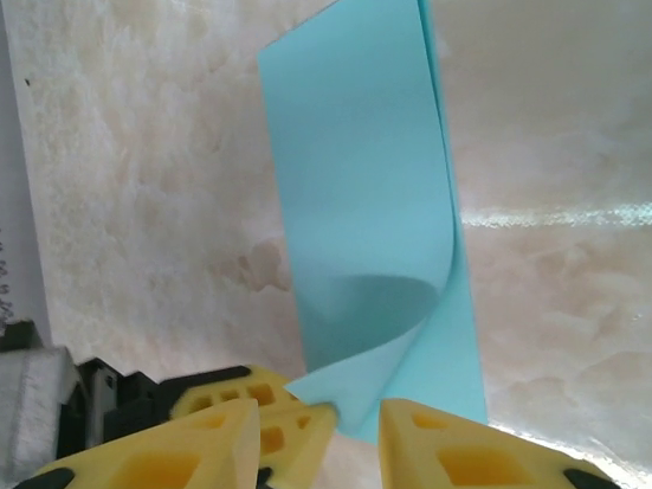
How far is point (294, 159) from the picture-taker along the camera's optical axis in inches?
8.92

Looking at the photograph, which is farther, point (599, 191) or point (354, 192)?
point (354, 192)

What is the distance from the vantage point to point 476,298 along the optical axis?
6.57 inches

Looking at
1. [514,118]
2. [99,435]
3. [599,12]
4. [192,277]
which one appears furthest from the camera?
[192,277]

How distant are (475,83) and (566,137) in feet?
0.118

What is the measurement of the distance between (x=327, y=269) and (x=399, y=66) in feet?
0.309

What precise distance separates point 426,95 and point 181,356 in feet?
0.860

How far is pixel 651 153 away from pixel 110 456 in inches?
5.65

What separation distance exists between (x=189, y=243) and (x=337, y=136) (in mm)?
151

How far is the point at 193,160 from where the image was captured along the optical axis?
29.3 cm

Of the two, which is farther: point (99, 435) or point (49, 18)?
point (49, 18)

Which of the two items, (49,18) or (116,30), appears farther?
(49,18)

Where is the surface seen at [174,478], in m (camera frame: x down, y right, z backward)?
(0.036, -0.024, -0.071)

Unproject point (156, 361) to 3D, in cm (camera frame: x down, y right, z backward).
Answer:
(9.6, -13.8, -37.7)

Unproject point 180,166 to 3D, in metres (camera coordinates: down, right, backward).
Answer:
(-0.052, -0.097, -0.307)

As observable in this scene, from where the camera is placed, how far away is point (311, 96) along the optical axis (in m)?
0.213

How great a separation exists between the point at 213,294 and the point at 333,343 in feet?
0.352

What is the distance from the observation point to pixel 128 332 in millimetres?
415

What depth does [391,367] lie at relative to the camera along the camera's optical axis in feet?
0.649

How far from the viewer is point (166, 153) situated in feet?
1.049

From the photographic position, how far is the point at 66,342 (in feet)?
1.881

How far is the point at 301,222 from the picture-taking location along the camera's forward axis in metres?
0.229

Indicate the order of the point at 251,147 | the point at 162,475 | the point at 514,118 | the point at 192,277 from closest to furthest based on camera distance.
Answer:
the point at 162,475 → the point at 514,118 → the point at 251,147 → the point at 192,277
